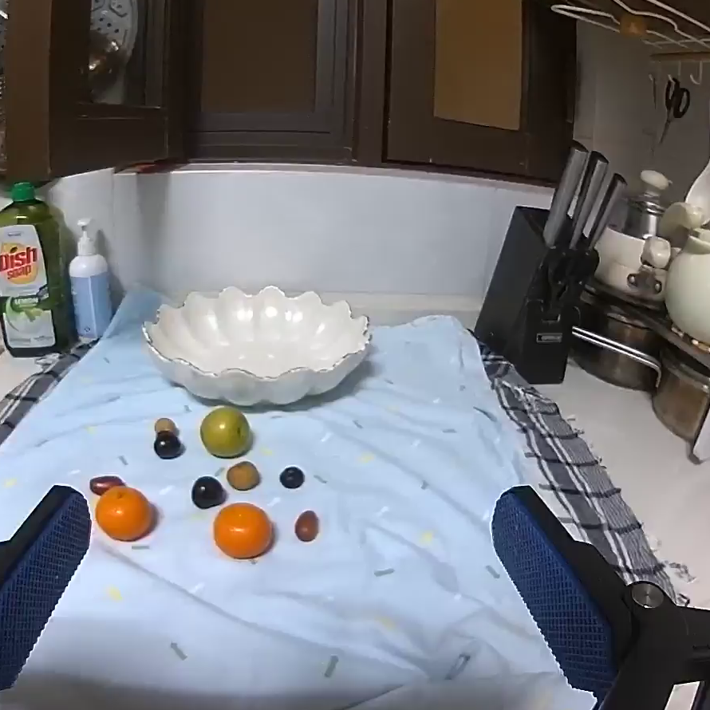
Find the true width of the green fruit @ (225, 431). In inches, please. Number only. 1.9
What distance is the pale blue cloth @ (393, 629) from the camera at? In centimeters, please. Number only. 28.3
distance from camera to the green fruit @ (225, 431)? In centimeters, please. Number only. 45.6
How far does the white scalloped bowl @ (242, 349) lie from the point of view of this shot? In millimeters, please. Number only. 688
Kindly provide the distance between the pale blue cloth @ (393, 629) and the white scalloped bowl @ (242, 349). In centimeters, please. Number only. 46.4
